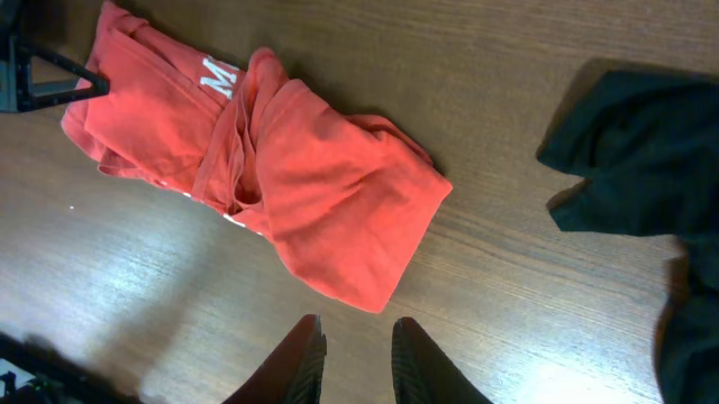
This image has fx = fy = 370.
Prompt: How far does the hand have to reach forward to get level with the cloth at 210,129?
Response: 283 mm

Prompt: How far across, left or right, is the cloth at 210,129 from the jaws?
Response: 146 mm left

